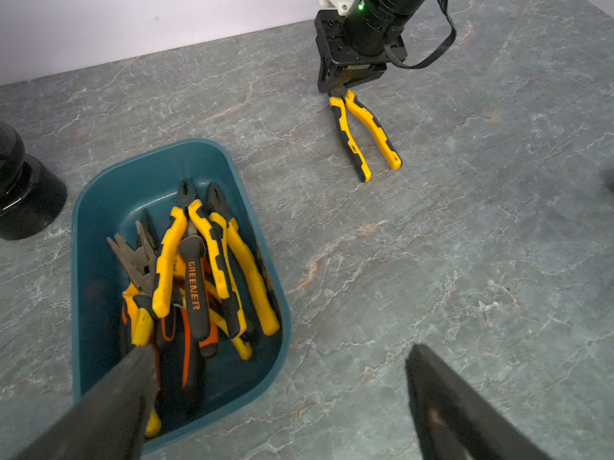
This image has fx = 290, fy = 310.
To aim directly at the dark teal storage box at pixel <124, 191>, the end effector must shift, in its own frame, down.
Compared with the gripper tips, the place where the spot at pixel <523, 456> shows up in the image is lower.
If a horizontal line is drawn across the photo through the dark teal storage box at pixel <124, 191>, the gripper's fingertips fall below it.
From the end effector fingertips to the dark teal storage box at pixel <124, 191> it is 11.7 inches.
